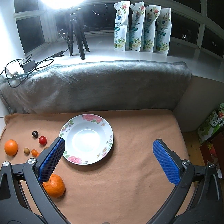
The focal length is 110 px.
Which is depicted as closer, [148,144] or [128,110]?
[148,144]

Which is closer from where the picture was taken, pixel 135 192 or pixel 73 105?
pixel 135 192

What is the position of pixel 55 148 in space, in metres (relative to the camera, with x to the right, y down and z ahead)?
(-0.052, 0.035, 0.084)

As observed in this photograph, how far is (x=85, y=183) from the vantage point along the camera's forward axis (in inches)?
9.77

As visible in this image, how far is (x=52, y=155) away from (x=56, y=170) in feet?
0.89

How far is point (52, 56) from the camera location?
1.300 ft

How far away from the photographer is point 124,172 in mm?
271

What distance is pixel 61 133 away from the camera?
0.33m

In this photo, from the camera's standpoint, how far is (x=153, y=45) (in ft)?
1.17

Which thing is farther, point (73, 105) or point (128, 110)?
point (128, 110)

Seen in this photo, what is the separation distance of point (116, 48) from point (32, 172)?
1.551 ft

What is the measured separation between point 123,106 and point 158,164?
0.24 meters

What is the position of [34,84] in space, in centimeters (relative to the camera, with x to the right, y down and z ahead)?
(-27.3, -9.5, 29.1)

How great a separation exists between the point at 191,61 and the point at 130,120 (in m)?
0.42

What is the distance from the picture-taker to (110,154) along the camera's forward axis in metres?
0.31

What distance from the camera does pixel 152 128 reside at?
35.5 centimetres

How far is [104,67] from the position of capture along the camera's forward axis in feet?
0.91
